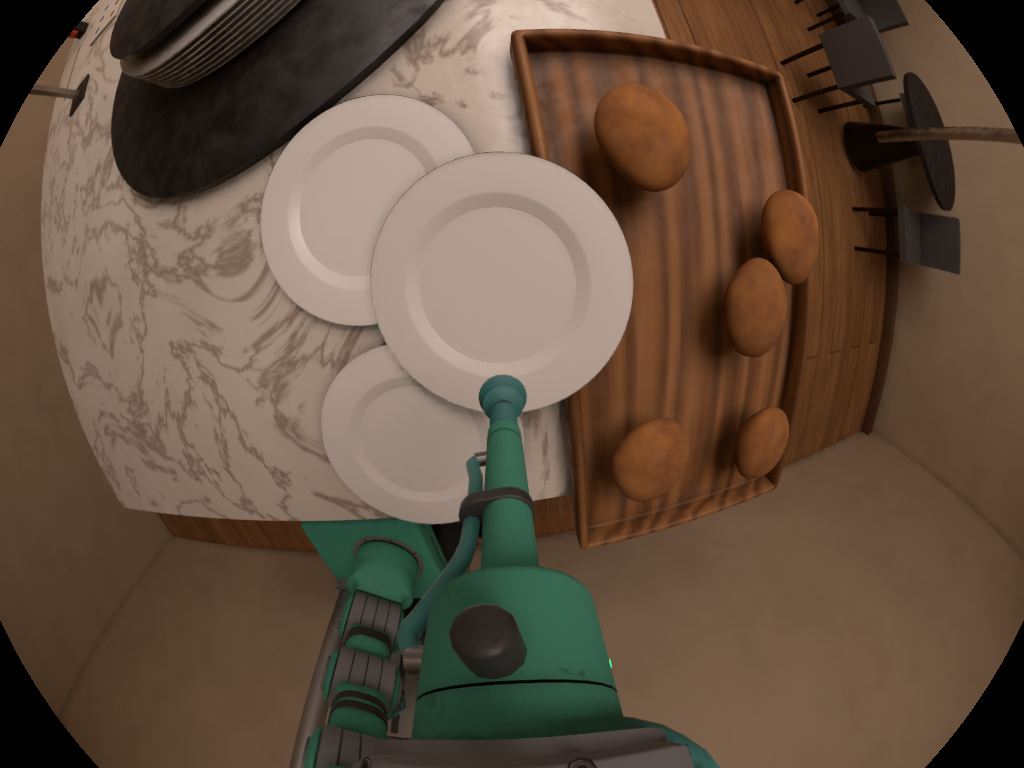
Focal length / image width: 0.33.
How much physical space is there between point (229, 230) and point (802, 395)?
260.5cm

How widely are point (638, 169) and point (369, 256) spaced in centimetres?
33.9

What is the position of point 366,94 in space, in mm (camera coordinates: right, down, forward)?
(-196, -390, 311)

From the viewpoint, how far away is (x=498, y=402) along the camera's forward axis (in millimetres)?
209

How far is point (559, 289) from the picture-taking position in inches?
14.84

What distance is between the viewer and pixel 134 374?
415 mm

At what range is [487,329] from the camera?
0.408 metres

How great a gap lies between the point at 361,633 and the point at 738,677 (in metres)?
1.422

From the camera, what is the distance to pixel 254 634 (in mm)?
1147

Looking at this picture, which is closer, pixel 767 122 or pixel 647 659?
pixel 767 122

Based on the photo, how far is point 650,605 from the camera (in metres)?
1.246

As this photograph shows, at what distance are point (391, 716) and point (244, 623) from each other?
1.949 m

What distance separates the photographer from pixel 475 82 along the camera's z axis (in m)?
0.319

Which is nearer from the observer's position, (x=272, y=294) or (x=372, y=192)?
(x=372, y=192)

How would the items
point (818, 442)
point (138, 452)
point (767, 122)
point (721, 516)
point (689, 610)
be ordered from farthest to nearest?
point (818, 442) > point (721, 516) > point (689, 610) > point (138, 452) > point (767, 122)

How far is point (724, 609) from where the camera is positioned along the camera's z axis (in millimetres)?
1094

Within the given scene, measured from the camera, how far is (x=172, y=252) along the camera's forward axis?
348 millimetres

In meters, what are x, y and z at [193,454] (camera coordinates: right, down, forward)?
(-0.686, 0.152, 0.493)

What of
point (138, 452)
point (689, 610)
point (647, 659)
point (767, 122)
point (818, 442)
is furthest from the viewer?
point (818, 442)

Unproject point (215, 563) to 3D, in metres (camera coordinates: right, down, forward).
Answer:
(-2.250, 1.362, 1.617)

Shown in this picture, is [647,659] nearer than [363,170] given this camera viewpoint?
No

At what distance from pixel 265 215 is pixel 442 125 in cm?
27.3

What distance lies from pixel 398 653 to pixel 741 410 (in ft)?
2.960
